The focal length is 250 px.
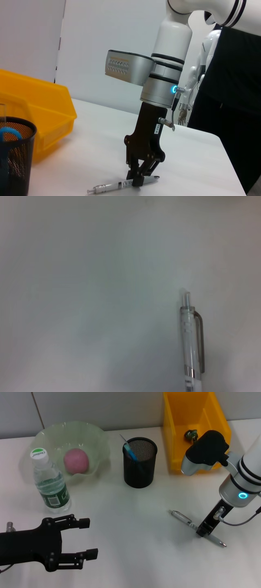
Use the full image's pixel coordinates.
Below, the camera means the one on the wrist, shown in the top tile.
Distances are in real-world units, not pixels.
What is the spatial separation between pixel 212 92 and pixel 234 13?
29.32 inches

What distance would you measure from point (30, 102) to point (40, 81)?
0.179 feet

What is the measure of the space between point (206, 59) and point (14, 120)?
1760mm

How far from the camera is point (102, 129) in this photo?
662 millimetres

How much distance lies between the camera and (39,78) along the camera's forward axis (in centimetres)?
78.4

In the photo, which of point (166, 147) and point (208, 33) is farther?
point (208, 33)

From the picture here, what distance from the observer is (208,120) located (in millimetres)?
1136

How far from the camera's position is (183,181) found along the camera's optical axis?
49.3 centimetres

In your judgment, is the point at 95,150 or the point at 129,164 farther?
the point at 95,150

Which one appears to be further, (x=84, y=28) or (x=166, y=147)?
(x=84, y=28)

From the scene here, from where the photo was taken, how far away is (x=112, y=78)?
33.62 inches

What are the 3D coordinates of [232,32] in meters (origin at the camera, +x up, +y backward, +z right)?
(0.274, -1.026, 0.431)

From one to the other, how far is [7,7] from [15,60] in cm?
13.6

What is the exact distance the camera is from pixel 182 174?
518mm

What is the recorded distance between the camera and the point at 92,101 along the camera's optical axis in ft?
2.89

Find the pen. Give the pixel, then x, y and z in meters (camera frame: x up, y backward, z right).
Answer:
(106, 187), at (-0.145, -0.408, -0.034)

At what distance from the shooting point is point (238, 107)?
3.426ft

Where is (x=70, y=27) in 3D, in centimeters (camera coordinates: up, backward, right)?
(23.7, -83.0, -18.9)
